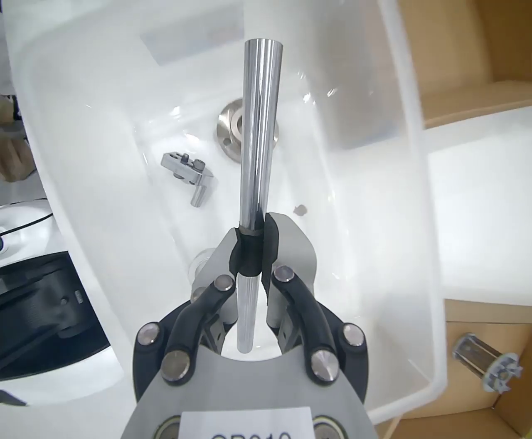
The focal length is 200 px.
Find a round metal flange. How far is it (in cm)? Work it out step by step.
Position in the image: (227, 130)
Endpoints: (228, 156), (229, 103)
Size in pixels = √((229 - 228)² + (156 - 103)²) = 53 px
Physical size ≈ 4.9 cm
Depth = focal length × physical size / size in pixels = 200 × 4.9 / 53 = 18.5 cm
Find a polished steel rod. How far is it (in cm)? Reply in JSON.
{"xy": [260, 125], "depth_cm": 9.5}
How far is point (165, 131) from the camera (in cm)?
18.3
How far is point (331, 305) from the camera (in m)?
0.221
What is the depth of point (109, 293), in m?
0.199
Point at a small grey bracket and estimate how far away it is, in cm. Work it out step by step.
Position in the image: (187, 170)
Endpoints: (173, 152), (205, 193)
Size in pixels = √((205 - 173)² + (193 - 152)²) = 52 px
Physical size ≈ 4.5 cm
Depth = focal length × physical size / size in pixels = 200 × 4.5 / 52 = 17.3 cm
